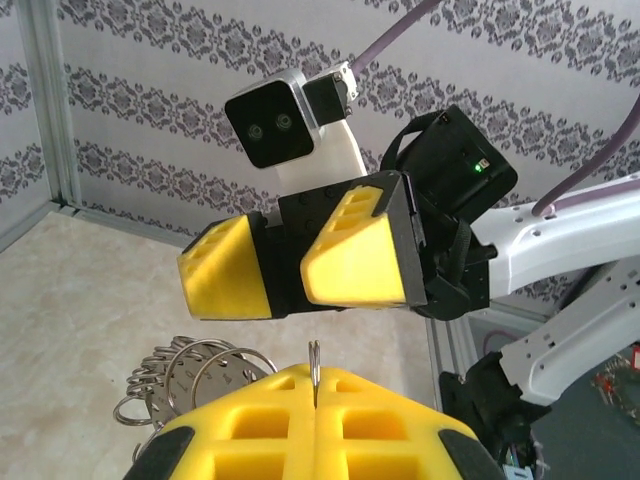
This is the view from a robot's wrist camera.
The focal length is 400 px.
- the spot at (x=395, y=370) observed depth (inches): 24.2
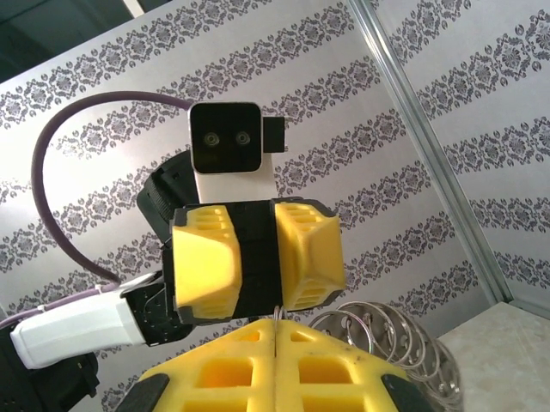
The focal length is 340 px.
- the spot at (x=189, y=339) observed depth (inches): 30.0
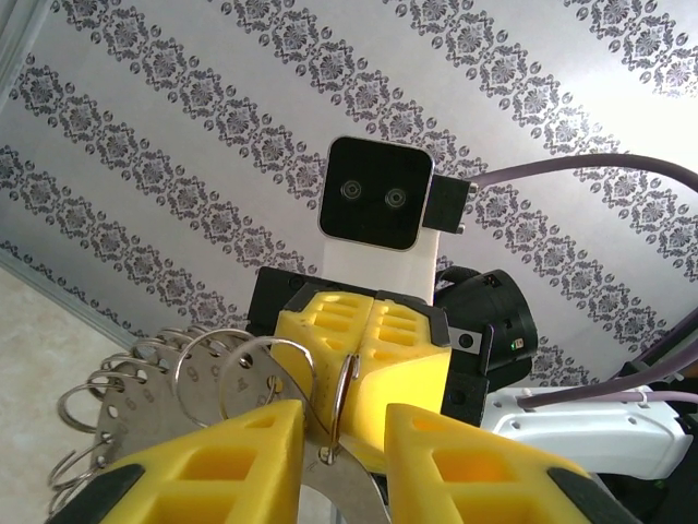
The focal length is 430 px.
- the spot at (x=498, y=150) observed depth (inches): 23.1
